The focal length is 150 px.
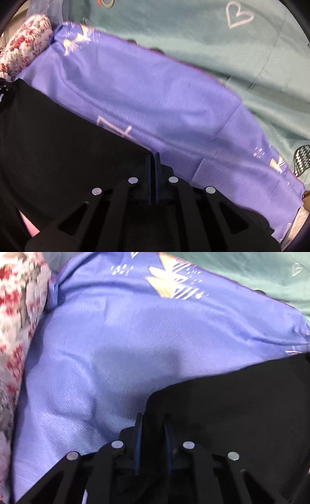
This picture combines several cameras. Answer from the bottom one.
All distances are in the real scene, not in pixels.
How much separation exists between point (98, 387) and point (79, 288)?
174 mm

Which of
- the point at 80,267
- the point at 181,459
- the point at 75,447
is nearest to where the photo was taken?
the point at 181,459

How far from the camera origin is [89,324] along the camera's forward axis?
6.59 inches

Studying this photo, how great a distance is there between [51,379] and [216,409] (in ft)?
0.614

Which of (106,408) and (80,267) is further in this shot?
(80,267)

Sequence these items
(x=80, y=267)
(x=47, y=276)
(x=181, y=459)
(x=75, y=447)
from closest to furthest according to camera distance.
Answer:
(x=181, y=459) → (x=75, y=447) → (x=47, y=276) → (x=80, y=267)

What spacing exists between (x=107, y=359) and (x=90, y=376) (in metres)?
0.027

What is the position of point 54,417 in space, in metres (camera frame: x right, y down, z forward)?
(-0.100, 0.039, 0.118)

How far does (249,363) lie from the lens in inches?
6.72

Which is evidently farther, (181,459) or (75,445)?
(75,445)

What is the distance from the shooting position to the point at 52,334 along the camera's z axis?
16.4cm

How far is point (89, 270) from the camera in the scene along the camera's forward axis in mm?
172

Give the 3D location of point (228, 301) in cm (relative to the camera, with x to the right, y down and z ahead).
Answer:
(14.0, -14.3, 22.6)

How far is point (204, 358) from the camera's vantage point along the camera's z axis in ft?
0.534

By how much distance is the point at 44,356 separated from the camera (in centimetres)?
15.8

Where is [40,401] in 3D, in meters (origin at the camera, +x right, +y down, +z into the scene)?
(-0.125, 0.025, 0.124)

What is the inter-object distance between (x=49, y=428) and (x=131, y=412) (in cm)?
8.8

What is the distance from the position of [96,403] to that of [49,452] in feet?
0.250

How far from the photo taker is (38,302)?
134 millimetres

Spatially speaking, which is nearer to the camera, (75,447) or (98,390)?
(75,447)

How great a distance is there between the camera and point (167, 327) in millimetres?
170

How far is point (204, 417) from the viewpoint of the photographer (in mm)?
133

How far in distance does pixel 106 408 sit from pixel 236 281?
14.63 inches
